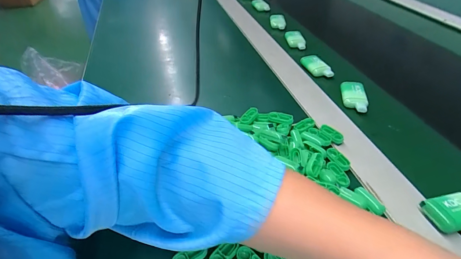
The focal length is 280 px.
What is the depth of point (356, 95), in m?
0.438
